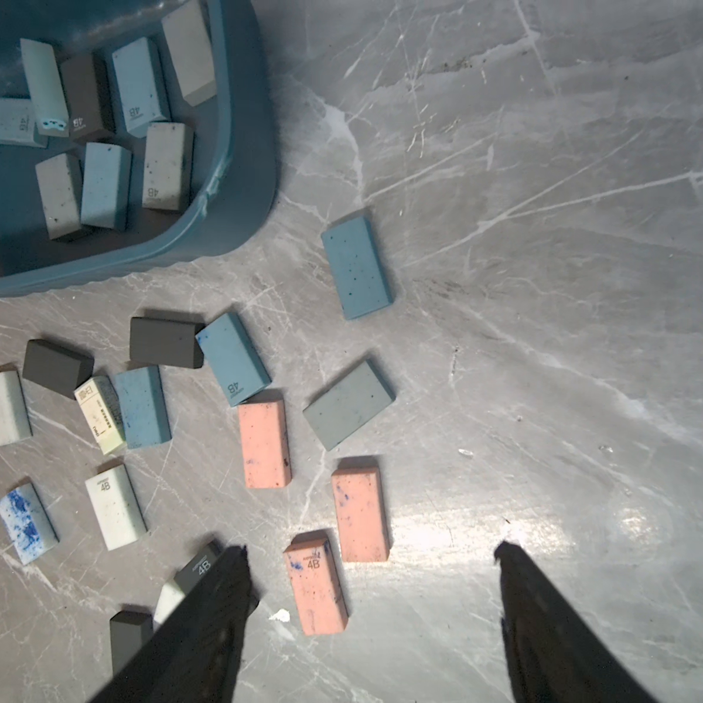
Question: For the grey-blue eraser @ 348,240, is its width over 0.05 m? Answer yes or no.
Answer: no

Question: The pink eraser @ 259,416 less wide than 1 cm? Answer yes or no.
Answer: no

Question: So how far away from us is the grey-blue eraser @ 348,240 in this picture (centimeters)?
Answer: Estimated at 20 cm.

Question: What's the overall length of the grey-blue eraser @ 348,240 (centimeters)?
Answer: around 4 cm

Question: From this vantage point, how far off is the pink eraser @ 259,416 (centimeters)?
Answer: Looks like 22 cm.

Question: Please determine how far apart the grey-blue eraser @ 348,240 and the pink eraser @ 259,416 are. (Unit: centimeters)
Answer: I'd say 10 cm.

